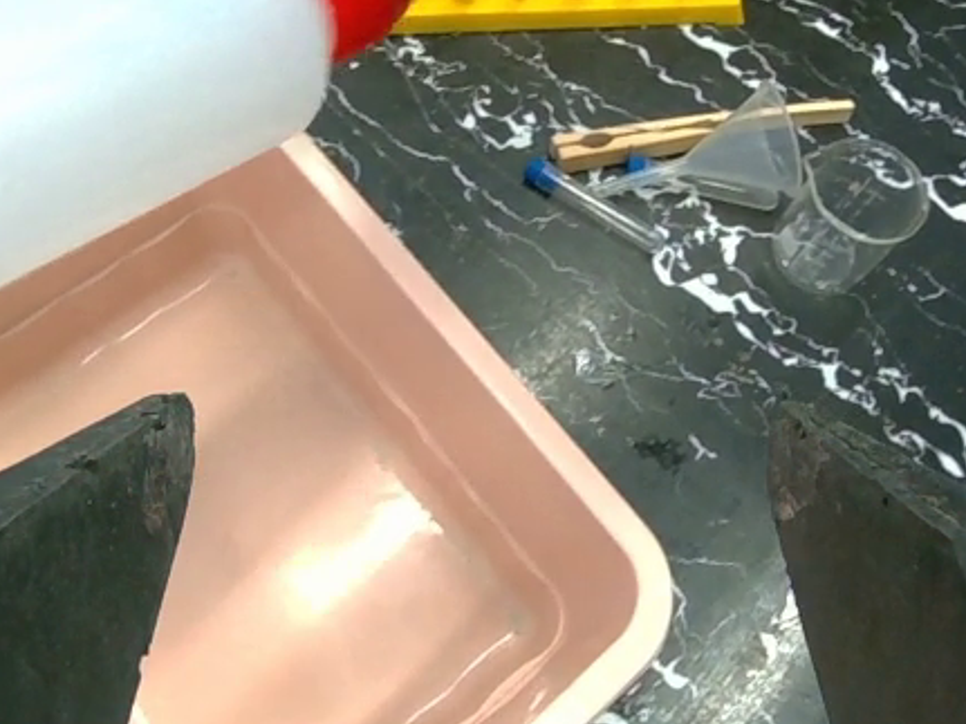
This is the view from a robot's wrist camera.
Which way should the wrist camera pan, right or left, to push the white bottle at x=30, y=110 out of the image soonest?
right
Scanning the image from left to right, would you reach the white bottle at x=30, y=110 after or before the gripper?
before
